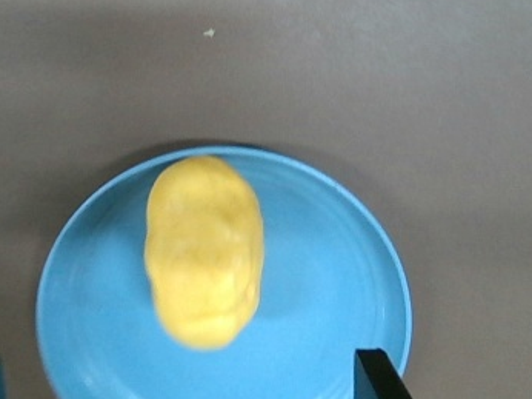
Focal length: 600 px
the plate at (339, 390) forward distance from tips along the approach axis = 16 centimeters
TCP to the potato along tool axis = 10 centimeters
the plate side relative to gripper (left/right) = Right
EE-frame vertical error the plate = Down: 10 centimeters
